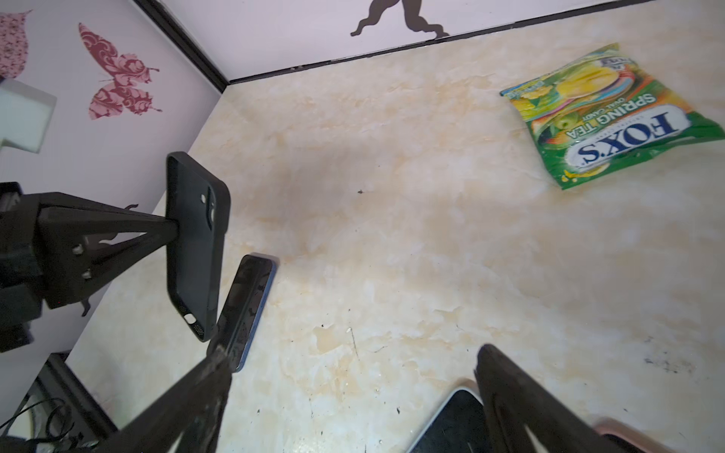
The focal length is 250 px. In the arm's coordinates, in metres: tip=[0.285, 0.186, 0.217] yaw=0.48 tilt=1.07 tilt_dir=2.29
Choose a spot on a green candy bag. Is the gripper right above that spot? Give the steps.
Green candy bag: at (612, 117)
Spot straight below the gripper: (432, 372)
Offset right in the picture ~ 0.223 m
Offset up in the picture ~ 0.207 m
Picture right, in the arm's axes = (cos(yaw), sin(yaw)) = (cos(0.48), sin(0.48)) = (0.887, 0.462)
Picture up, in the arm's axes = (-sin(yaw), cos(yaw)) = (-0.462, 0.887)
Move = offset right * picture right + offset up * picture up = 0.223 * (0.887, 0.462) + 0.207 * (-0.462, 0.887) = (0.102, 0.287) m
Target = tip + move = (0.285, 0.186) + (0.102, 0.287) = (0.387, 0.473) m
Length of the move = sqrt(0.102**2 + 0.287**2) = 0.305 m
Lined up (within 0.02 m)? 0.305 >= 0.02, so no
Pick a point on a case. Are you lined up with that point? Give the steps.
Case: at (193, 242)
Spot straight below the gripper: (432, 372)
Offset right in the picture ~ -0.155 m
Offset up in the picture ~ 0.088 m
Picture right, in the arm's axes = (cos(yaw), sin(yaw)) = (cos(0.48), sin(0.48)) = (0.887, 0.462)
Picture up, in the arm's axes = (-sin(yaw), cos(yaw)) = (-0.462, 0.887)
Move = offset right * picture right + offset up * picture up = -0.155 * (0.887, 0.462) + 0.088 * (-0.462, 0.887) = (-0.178, 0.006) m
Target = tip + move = (0.285, 0.186) + (-0.178, 0.006) = (0.107, 0.192) m
Length of the move = sqrt((-0.178)**2 + 0.006**2) = 0.178 m
Lined up (within 0.02 m)? 0.178 >= 0.02, so no
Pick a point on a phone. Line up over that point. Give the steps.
Phone: at (244, 310)
Spot straight below the gripper: (432, 372)
Offset right in the picture ~ -0.251 m
Offset up in the picture ~ 0.080 m
Picture right, in the arm's axes = (cos(yaw), sin(yaw)) = (cos(0.48), sin(0.48)) = (0.887, 0.462)
Picture up, in the arm's axes = (-sin(yaw), cos(yaw)) = (-0.462, 0.887)
Move = offset right * picture right + offset up * picture up = -0.251 * (0.887, 0.462) + 0.080 * (-0.462, 0.887) = (-0.260, -0.045) m
Target = tip + move = (0.285, 0.186) + (-0.260, -0.045) = (0.025, 0.141) m
Length of the move = sqrt((-0.260)**2 + (-0.045)**2) = 0.264 m
Lined up before the move (within 0.02 m)? 0.264 >= 0.02, so no
